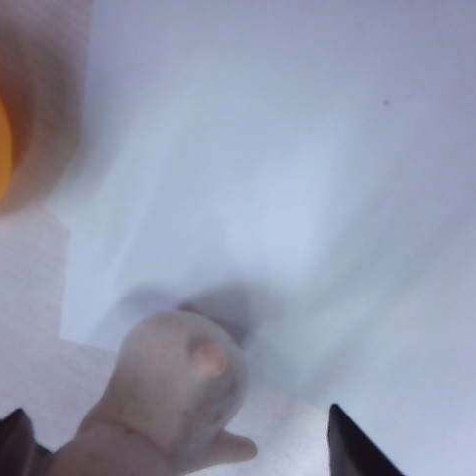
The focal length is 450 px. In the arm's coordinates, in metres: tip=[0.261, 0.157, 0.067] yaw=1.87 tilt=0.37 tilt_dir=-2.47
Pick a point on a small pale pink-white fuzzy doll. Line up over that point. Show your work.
Small pale pink-white fuzzy doll: pixel (176, 389)
Going straight down, the gripper lands at: (188, 397)
Error right in the picture ≈ -0.003 m
Error up in the picture ≈ 0.001 m
Picture right, in the arm's axes = (cos(yaw), sin(yaw)) = (cos(1.87), sin(1.87)) = (-0.295, 0.956)
Picture up, in the arm's axes = (-sin(yaw), cos(yaw)) = (-0.956, -0.295)
Move = error right × picture right + error up × picture up = -0.003 × (-0.295, 0.956) + 0.001 × (-0.956, -0.295) = (0.000, -0.003) m
New position = tip + move = (0.261, 0.157) + (0.000, -0.003) = (0.261, 0.154) m
Distance to move = √(0.000² + (-0.003)²) = 0.003 m
Lined up before the move (within 0.02 m)? 0.003 < 0.02, so yes
